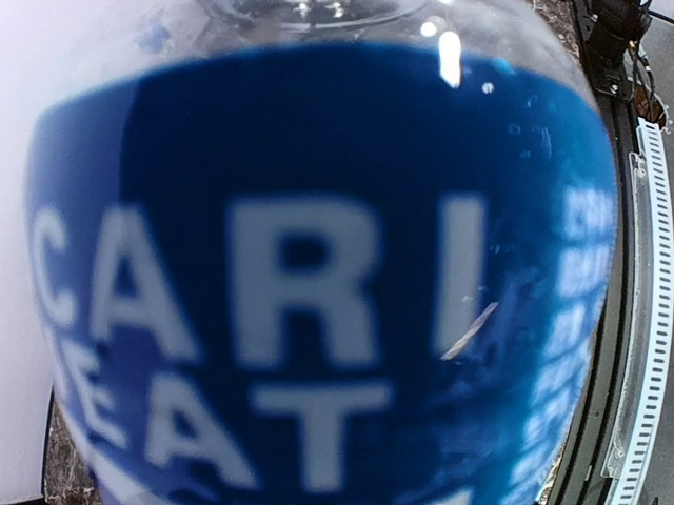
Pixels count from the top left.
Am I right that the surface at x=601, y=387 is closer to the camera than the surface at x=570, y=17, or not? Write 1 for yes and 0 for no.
1
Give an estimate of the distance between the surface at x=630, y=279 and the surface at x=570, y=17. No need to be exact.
Going straight from the surface at x=630, y=279 to the surface at x=570, y=17 covers 18 inches.
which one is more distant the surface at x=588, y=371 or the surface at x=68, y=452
Between the surface at x=588, y=371 and the surface at x=68, y=452, the more distant from the lens is the surface at x=68, y=452.
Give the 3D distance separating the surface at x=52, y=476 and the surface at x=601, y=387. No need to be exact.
The distance of the surface at x=52, y=476 from the surface at x=601, y=387 is about 32 inches.
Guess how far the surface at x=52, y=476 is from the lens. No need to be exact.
From where the picture was taken, the surface at x=52, y=476 is about 16 inches away.
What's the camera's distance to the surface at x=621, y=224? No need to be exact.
The surface at x=621, y=224 sits 13 inches from the camera.
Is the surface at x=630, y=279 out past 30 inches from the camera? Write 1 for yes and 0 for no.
0
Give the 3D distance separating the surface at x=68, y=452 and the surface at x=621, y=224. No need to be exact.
The Euclidean distance from the surface at x=68, y=452 to the surface at x=621, y=224 measures 33 inches.
